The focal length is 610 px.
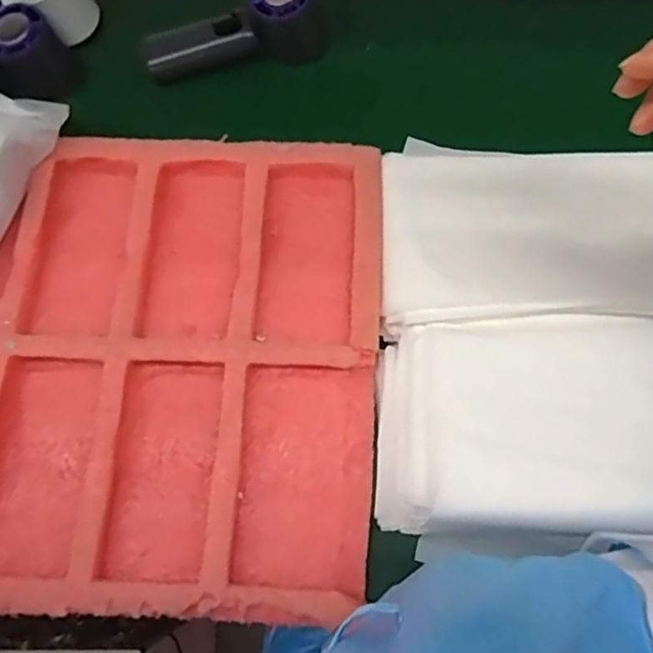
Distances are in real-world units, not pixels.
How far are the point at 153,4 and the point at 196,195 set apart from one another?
0.230m

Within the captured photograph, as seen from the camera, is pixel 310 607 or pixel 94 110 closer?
pixel 310 607

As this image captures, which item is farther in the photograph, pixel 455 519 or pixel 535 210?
pixel 535 210

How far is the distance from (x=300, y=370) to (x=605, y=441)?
8.01 inches

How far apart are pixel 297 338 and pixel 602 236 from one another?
0.226 meters

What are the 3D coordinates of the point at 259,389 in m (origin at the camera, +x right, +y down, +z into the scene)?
(-0.046, 0.044, 0.430)

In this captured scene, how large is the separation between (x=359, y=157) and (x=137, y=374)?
0.734ft

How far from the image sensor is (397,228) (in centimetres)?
43.5

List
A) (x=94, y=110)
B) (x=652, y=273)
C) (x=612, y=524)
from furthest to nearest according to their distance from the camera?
(x=94, y=110)
(x=652, y=273)
(x=612, y=524)

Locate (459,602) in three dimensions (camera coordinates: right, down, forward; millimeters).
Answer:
(58, 120, 267)

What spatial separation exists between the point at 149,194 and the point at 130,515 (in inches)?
9.03

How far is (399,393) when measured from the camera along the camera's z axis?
0.411 m

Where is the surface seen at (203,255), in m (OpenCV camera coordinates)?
(-0.091, -0.053, 0.458)

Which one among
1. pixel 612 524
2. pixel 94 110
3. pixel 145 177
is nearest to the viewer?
pixel 612 524

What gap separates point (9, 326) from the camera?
0.429 m

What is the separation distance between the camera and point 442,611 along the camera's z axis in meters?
0.258

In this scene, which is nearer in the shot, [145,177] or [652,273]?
[652,273]

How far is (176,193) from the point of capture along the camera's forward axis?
18.26 inches

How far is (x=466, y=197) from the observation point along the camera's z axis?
42.9 cm

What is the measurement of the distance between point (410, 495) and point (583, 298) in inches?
6.89

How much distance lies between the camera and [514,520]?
0.378 m

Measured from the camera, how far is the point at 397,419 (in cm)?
40.6

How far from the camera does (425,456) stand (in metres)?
0.391
